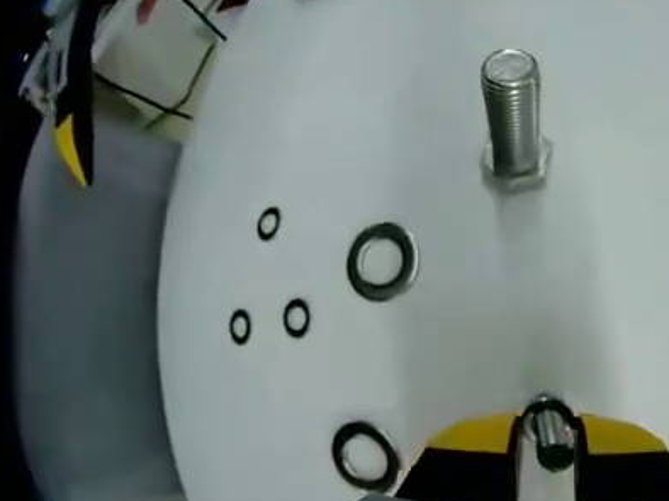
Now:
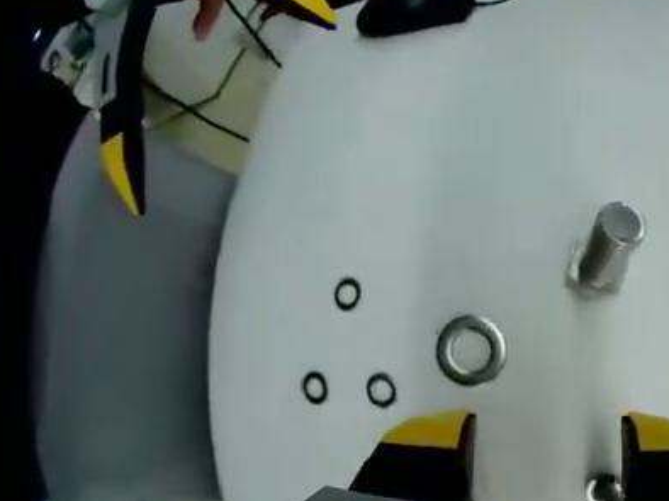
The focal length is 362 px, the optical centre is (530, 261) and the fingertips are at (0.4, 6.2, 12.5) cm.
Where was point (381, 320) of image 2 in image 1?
[298, 244]
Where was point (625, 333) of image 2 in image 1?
[556, 230]
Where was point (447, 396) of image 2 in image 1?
[359, 314]
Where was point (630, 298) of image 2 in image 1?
[560, 189]
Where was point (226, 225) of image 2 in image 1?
[172, 191]
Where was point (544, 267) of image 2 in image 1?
[461, 167]
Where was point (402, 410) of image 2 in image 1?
[316, 336]
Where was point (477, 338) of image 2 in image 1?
[389, 247]
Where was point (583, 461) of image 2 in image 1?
[516, 385]
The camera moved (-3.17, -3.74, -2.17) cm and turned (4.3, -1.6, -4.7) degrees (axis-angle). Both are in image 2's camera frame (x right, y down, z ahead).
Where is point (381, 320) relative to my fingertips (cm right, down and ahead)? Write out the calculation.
In image 1: (298, 244)
Lens distortion: too large to triangulate
Depth ≈ 17.9 cm
Right of the camera ≈ -8.0 cm
Down from the camera ≈ 3.1 cm
Offset = (right, down, depth) - fingertips = (-8.0, 3.1, 17.9) - (0.4, 6.2, 12.5) = (-8.4, -3.1, 5.4) cm
If I closed now, would that point be between the fingertips? no
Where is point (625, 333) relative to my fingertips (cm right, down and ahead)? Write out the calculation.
In image 1: (556, 230)
Lens distortion: small
With the camera's turn undone = (556, 230) rotated by (-4.3, 1.6, 4.7) degrees = (567, 260)
Disparity in y = 260 - 333 = -73 px
Pixels from centre = 260 - 261 = -1 px
Depth = (focal length · move down - pixels from centre · move ahead) / disparity = (362 · (-3.74) - (-1) · (-2.17)) / (-73) = (-1353.88 - 2.17) / (-73) = -1356.05 / (-73) = 18.6 cm
Right of the camera ≈ 5.0 cm
Down from the camera ≈ 3.8 cm
Offset = (right, down, depth) - fingertips = (5.0, 3.8, 18.6) - (0.4, 6.2, 12.5) = (4.6, -2.4, 6.1) cm
If I closed now, would that point be between the fingertips? no
